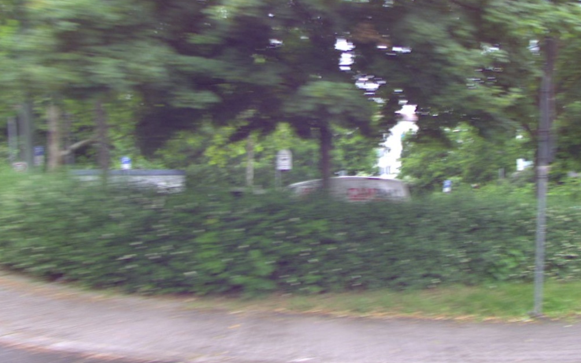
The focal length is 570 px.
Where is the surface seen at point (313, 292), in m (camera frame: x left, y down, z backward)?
(-0.33, 1.56, -8.29)

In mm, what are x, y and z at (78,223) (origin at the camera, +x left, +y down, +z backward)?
(3086, 593, -8246)

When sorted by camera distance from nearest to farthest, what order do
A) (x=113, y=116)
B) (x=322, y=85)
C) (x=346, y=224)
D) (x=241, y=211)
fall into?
1. (x=322, y=85)
2. (x=241, y=211)
3. (x=346, y=224)
4. (x=113, y=116)

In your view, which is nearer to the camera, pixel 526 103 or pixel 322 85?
pixel 322 85

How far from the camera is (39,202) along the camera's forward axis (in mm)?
8630

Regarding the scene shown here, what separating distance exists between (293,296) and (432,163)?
30.8 meters

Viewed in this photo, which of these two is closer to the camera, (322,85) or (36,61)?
(36,61)

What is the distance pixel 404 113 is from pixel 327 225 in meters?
4.13

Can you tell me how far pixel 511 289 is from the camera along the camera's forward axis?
9.07 m

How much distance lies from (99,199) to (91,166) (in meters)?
0.80

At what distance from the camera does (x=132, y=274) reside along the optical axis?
26.7 feet

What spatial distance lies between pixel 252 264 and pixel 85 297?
2.39 metres

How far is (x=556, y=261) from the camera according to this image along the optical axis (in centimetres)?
1040

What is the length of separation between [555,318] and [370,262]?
2635mm

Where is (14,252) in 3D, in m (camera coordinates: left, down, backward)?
(4.62, 1.15, -9.41)

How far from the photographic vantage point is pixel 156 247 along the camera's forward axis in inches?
311

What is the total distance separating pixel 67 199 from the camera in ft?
27.0

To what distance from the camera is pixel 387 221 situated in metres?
8.80

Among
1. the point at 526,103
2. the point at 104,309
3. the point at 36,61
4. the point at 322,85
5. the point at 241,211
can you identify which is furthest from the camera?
the point at 526,103

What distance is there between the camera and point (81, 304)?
24.3ft

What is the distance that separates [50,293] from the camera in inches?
321

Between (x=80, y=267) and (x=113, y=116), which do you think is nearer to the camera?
(x=80, y=267)

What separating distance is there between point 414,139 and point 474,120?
1.84 m
